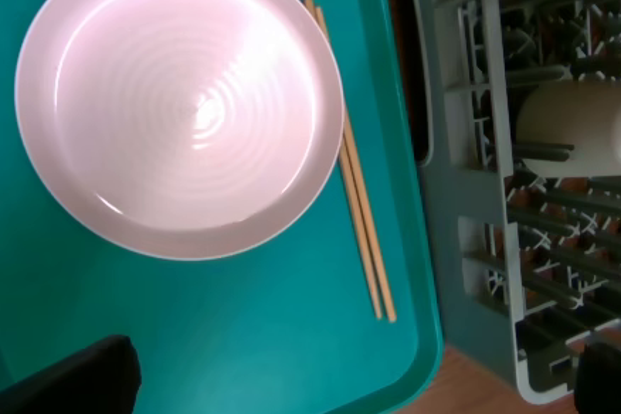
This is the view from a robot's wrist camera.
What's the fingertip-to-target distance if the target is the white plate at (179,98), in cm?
About 24.2 centimetres straight-line.
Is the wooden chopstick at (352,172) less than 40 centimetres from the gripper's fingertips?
Yes.
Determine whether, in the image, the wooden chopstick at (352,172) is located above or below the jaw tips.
The wooden chopstick at (352,172) appears above the jaw tips in the image.
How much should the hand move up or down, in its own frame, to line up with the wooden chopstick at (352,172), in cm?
The gripper should go 5.9 centimetres down.
